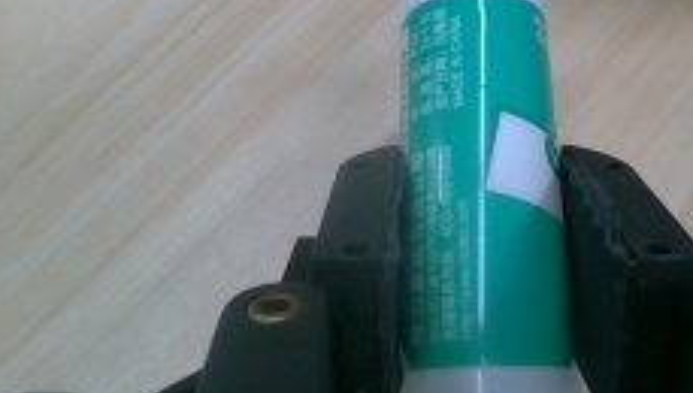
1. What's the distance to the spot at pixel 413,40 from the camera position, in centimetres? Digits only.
11.1
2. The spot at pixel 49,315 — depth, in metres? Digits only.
0.129
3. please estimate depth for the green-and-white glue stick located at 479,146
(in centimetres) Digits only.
9.3
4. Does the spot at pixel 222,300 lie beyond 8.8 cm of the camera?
Yes
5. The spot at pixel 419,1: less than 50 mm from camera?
No
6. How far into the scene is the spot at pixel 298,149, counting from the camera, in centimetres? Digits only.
14.4
